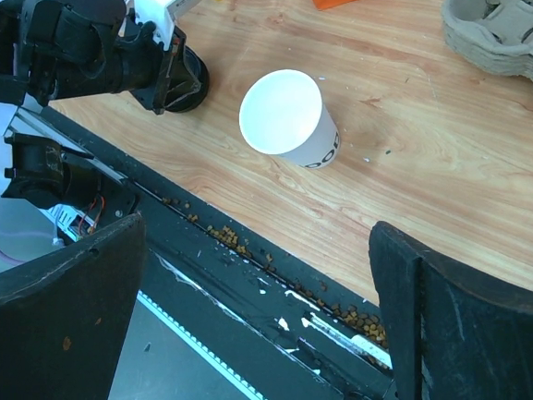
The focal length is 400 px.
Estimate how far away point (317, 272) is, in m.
0.463
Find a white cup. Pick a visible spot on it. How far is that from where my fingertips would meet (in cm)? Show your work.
Where the fingertips would meet: at (256, 224), depth ≈ 14.9 cm
White cup: at (288, 127), depth ≈ 38.5 cm
Forward = object depth - fingertip depth = 38.5 - 14.9 = 23.6 cm
Right of the fingertips ≈ 2.2 cm
Down from the fingertips ≈ -6.5 cm
Distance = √(forward² + right² + down²) = √(23.6² + 2.2² + (-6.5)²) = 24.6 cm
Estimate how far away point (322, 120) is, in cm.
38.1
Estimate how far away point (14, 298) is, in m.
0.075
